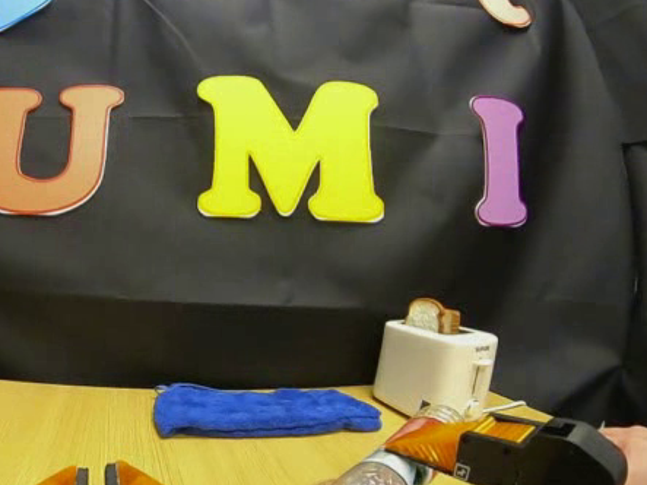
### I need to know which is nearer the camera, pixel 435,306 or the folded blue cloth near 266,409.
The folded blue cloth near 266,409.

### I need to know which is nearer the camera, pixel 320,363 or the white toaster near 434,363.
The white toaster near 434,363.

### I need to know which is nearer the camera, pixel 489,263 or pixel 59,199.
Pixel 59,199.

